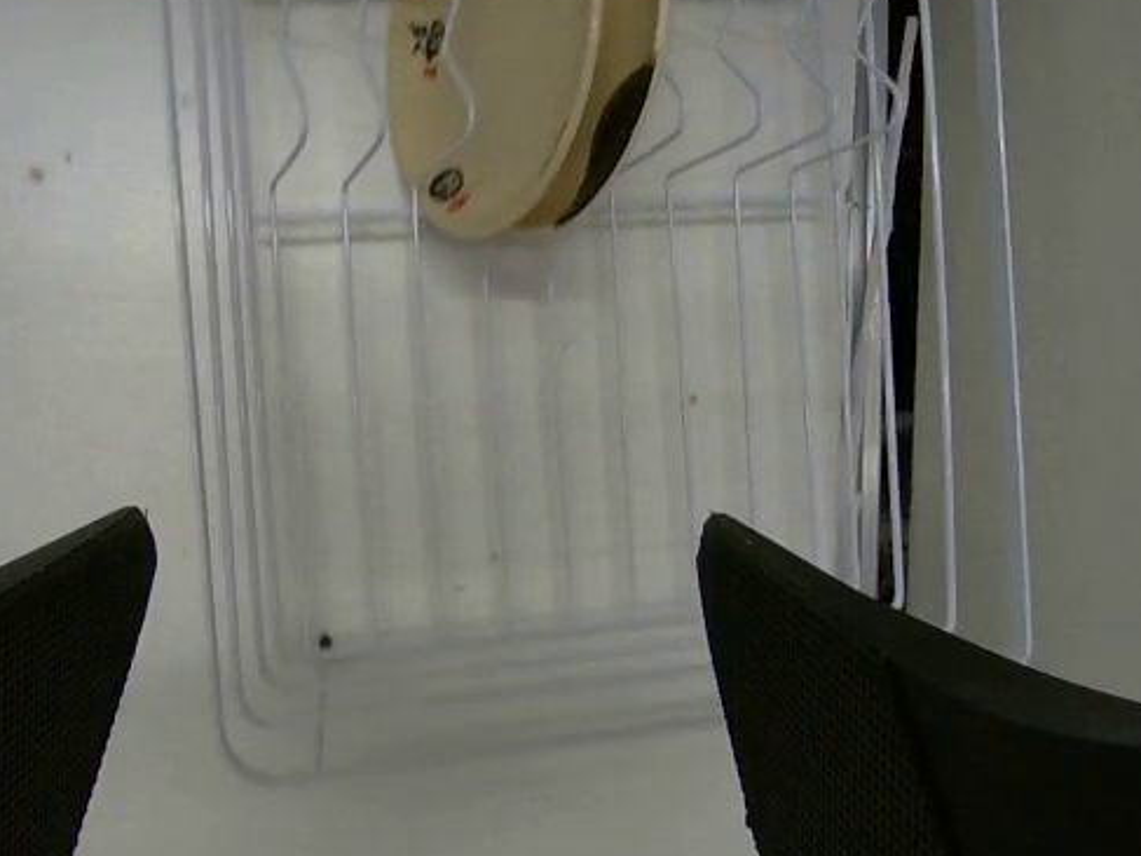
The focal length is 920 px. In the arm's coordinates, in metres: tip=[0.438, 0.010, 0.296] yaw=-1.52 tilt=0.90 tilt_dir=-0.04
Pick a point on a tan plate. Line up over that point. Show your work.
Tan plate: at (518, 50)
Spot straight below the gripper: (383, 470)
Gap right in the image ~ 0.046 m
Gap up in the image ~ 0.158 m
Image right, in the arm's axes = (cos(yaw), sin(yaw)) = (cos(-1.52), sin(-1.52)) = (0.051, -0.999)
Image up, in the arm's axes = (-sin(yaw), cos(yaw)) = (0.999, 0.051)
Move = gap right * image right + gap up * image up = 0.046 * (0.051, -0.999) + 0.158 * (0.999, 0.051) = (0.160, -0.038) m
Goal = tip + move = (0.438, 0.010) + (0.160, -0.038) = (0.598, -0.028) m
Length of the move = sqrt(0.160**2 + (-0.038)**2) = 0.164 m
Lined up already (within 0.02 m)? 0.164 >= 0.02, so no
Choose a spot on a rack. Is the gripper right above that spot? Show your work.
Rack: at (472, 449)
Spot straight below the gripper: (383, 470)
Gap right in the image ~ 0.042 m
Gap up in the image ~ 0.011 m
Image right, in the arm's axes = (cos(yaw), sin(yaw)) = (cos(-1.52), sin(-1.52)) = (0.051, -0.999)
Image up, in the arm's axes = (-sin(yaw), cos(yaw)) = (0.999, 0.051)
Move = gap right * image right + gap up * image up = 0.042 * (0.051, -0.999) + 0.011 * (0.999, 0.051) = (0.013, -0.041) m
Goal = tip + move = (0.438, 0.010) + (0.013, -0.041) = (0.451, -0.031) m
Length of the move = sqrt(0.013**2 + (-0.041)**2) = 0.043 m
Lined up (within 0.02 m)? 0.043 >= 0.02, so no
